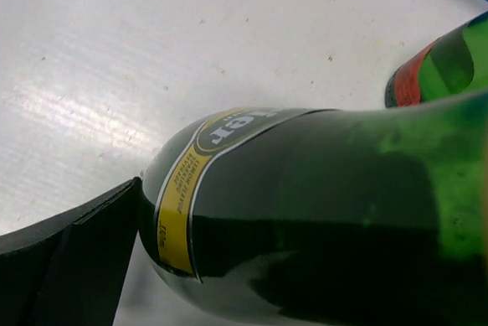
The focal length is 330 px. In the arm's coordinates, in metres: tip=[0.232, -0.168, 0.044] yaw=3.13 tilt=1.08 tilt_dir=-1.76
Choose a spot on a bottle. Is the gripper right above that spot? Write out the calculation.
Bottle: pixel (466, 59)
Spot straight below the gripper: (210, 191)
Gap right in the picture ≈ 0.117 m
Gap up in the picture ≈ 0.066 m
Picture right, in the arm's axes = (cos(yaw), sin(yaw)) = (cos(3.13), sin(3.13)) = (-1.000, 0.012)
Picture up, in the arm's axes = (-sin(yaw), cos(yaw)) = (-0.012, -1.000)
Move = gap right × picture right + gap up × picture up = 0.117 × (-1.000, 0.012) + 0.066 × (-0.012, -1.000) = (-0.118, -0.065) m
Target = tip + move = (0.232, -0.168) + (-0.118, -0.065) = (0.114, -0.233) m
Distance to move = √((-0.118)² + (-0.065)²) = 0.135 m
Lined up (within 0.02 m)? 0.135 ≥ 0.02, so no
